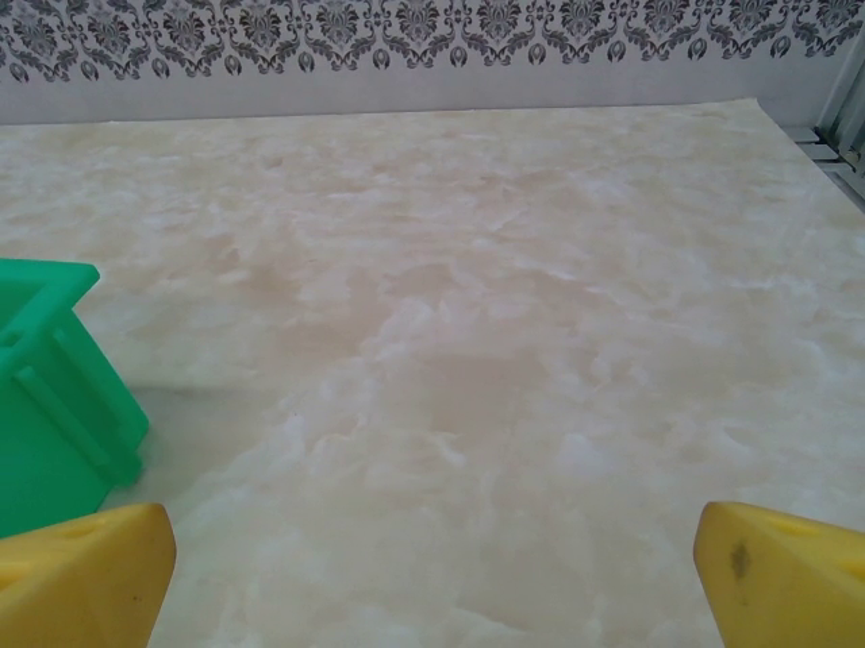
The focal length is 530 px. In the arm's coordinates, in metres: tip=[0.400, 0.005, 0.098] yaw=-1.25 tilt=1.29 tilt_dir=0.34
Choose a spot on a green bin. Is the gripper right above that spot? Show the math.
Green bin: at (73, 425)
Spot straight below the gripper: below the picture
Gap right in the picture ~ -0.119 m
Gap up in the picture ~ 0.058 m
Picture right, in the arm's axes = (cos(yaw), sin(yaw)) = (cos(-1.25), sin(-1.25)) = (0.315, -0.949)
Picture up, in the arm's axes = (-sin(yaw), cos(yaw)) = (0.949, 0.315)
Move = gap right * picture right + gap up * picture up = -0.119 * (0.315, -0.949) + 0.058 * (0.949, 0.315) = (0.018, 0.131) m
Target = tip + move = (0.400, 0.005) + (0.018, 0.131) = (0.418, 0.136) m
Length of the move = sqrt(0.018**2 + 0.131**2) = 0.132 m
Lined up (within 0.02 m)? 0.132 >= 0.02, so no
